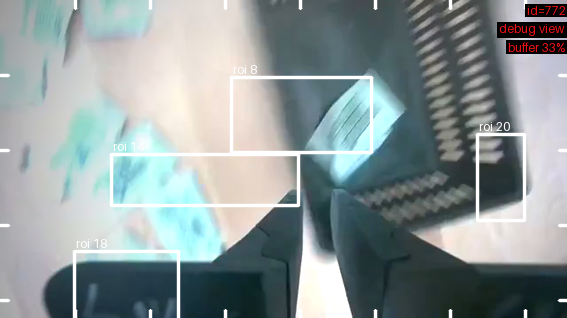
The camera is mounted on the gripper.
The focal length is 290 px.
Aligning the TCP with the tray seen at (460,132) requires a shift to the right.
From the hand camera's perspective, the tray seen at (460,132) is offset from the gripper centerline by 1.2 cm up.
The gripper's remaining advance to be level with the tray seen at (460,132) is 6.9 cm.
